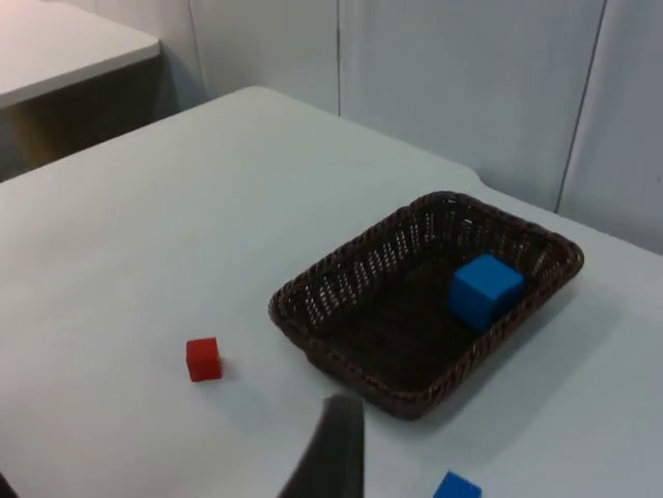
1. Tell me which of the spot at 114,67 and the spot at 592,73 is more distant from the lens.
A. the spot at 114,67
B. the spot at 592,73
A
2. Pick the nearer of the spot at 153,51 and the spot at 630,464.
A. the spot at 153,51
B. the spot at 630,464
B
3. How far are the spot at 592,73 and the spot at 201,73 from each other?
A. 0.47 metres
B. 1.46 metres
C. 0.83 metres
C
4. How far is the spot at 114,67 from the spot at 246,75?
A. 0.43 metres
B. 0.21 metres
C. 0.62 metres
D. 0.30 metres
D
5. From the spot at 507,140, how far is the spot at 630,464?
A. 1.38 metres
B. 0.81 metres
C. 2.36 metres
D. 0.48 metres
D
